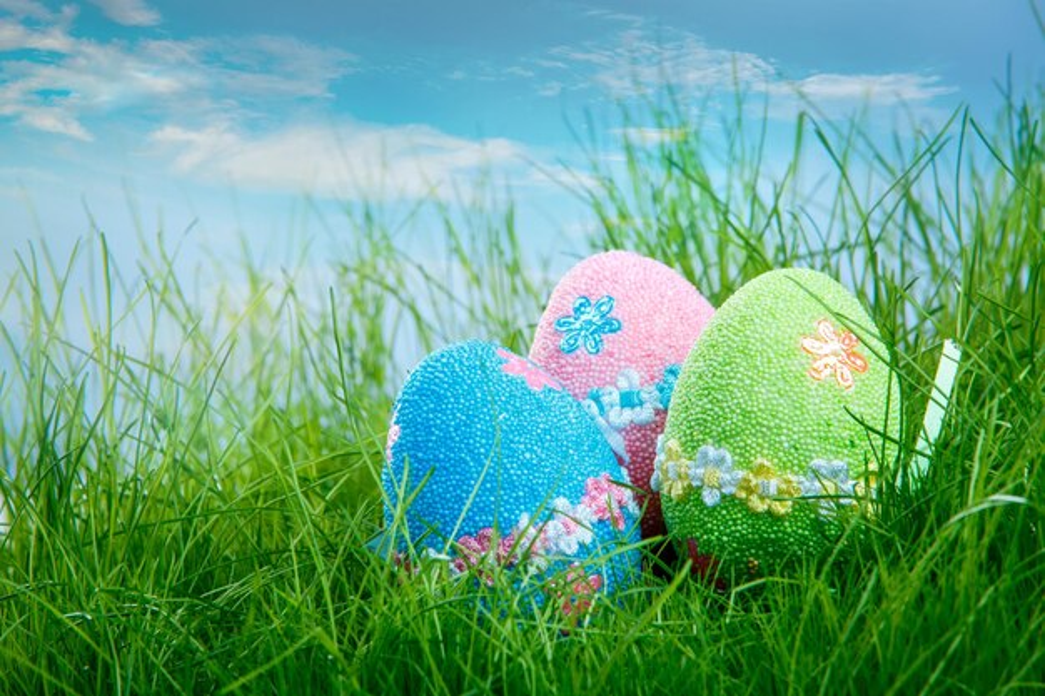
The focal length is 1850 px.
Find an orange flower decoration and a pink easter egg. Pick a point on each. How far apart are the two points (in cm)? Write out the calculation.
Orange flower decoration: at (833, 354), depth ≈ 42.1 cm
Pink easter egg: at (623, 351), depth ≈ 45.8 cm
Gap across the image ≈ 4.6 cm
Depth gap = 45.8 - 42.1 = 3.7 cm
Straight-line distance = √(gap across the image² + depth gap²) = √(4.6² + 3.7²) = 5.9 cm
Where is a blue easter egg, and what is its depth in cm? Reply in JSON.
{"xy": [506, 474], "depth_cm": 41.7}
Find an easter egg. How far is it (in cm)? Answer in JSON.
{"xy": [777, 423], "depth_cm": 41.5}
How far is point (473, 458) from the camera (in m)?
0.42
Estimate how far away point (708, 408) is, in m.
0.42
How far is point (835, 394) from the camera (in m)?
0.42
